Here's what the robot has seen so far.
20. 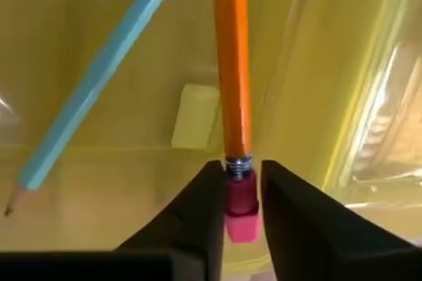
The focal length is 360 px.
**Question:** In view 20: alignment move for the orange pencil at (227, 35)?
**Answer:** Left: 0.007 meters, up: 0.042 meters

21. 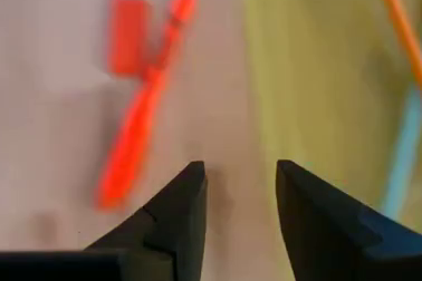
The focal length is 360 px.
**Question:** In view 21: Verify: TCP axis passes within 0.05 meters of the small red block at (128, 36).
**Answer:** No

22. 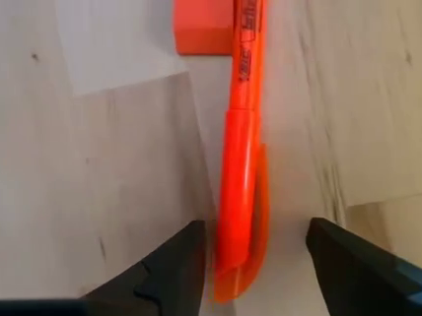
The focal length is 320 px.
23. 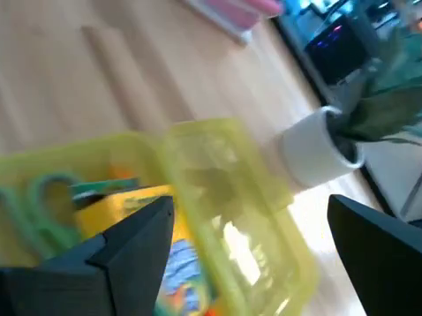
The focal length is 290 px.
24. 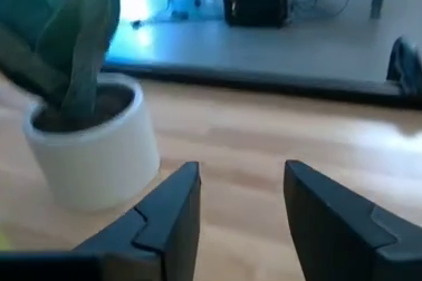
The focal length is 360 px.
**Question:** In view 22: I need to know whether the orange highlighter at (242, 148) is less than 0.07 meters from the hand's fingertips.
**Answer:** Yes

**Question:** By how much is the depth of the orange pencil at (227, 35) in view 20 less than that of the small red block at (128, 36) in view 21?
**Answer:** 0.128 meters

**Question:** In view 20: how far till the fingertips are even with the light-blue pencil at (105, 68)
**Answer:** 0.011 meters

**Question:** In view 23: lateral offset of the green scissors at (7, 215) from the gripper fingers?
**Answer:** Left: 0.158 meters

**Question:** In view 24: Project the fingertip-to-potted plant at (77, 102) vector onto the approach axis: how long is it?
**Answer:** 0.159 meters

